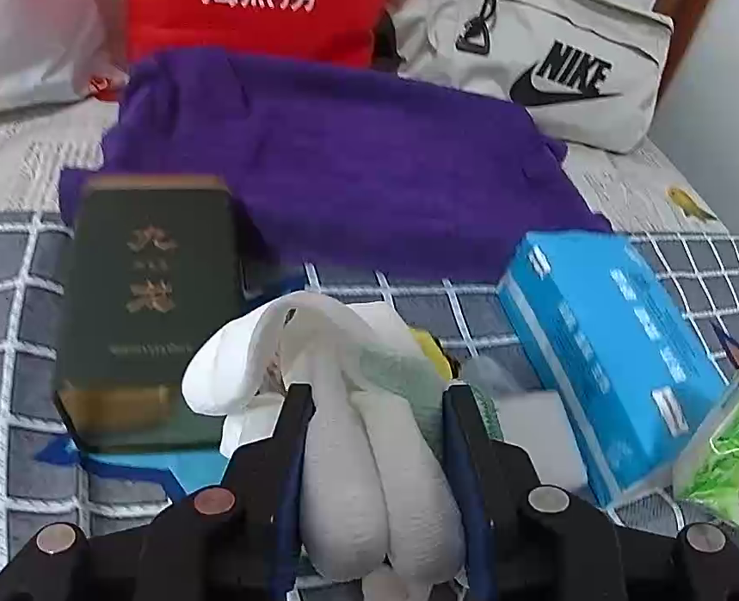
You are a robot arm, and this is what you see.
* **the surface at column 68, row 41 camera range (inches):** 12.9
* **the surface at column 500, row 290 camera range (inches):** 13.1
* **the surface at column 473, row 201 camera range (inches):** 15.5
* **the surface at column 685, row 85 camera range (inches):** 25.9
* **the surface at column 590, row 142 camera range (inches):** 20.8
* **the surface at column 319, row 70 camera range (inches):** 16.6
